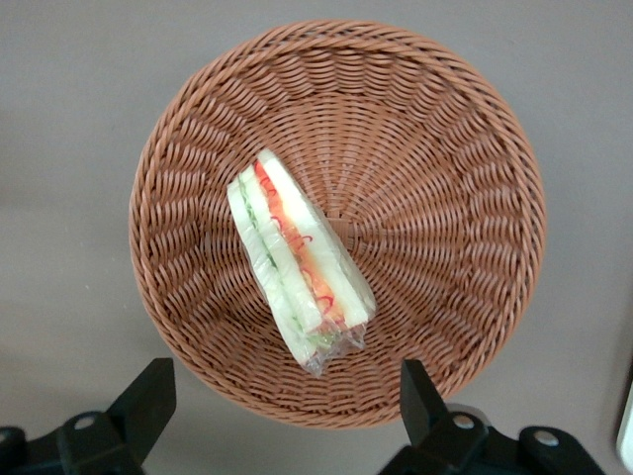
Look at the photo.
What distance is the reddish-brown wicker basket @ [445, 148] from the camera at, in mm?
Approx. 295mm
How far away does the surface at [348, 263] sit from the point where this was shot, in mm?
Approx. 236mm
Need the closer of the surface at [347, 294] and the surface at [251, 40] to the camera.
The surface at [347, 294]
